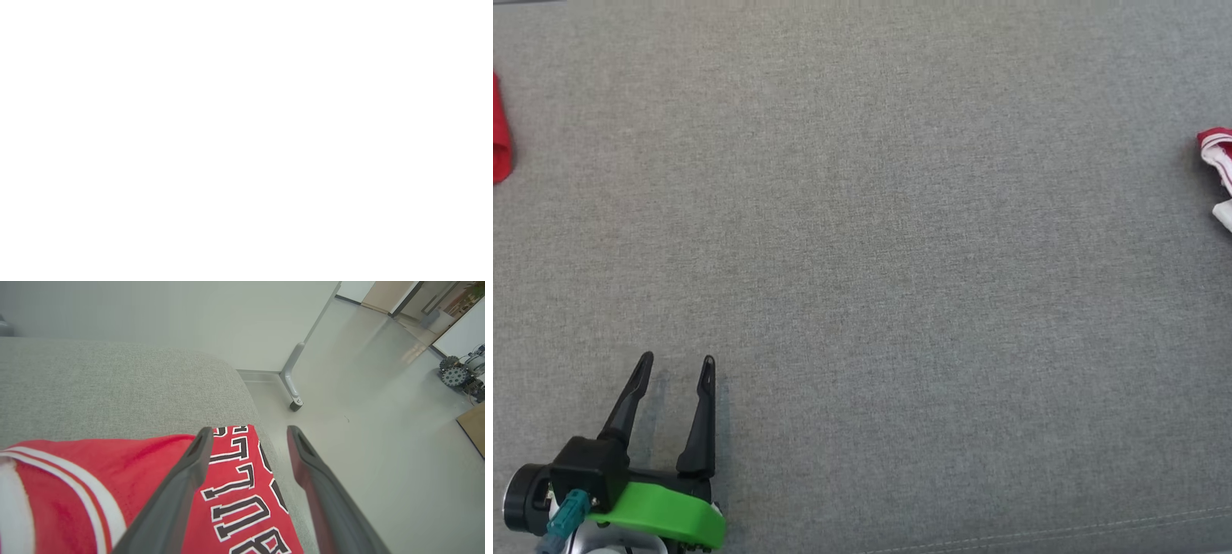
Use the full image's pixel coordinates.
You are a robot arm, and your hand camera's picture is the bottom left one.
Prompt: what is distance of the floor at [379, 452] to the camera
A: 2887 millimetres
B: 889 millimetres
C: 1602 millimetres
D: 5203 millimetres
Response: B

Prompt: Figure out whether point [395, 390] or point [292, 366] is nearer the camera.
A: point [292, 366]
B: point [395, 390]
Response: A

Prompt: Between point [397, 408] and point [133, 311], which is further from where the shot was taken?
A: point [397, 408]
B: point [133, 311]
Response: A

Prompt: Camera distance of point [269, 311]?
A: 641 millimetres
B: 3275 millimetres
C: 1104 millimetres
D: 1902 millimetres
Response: A

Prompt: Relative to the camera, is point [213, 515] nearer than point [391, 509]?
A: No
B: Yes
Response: B

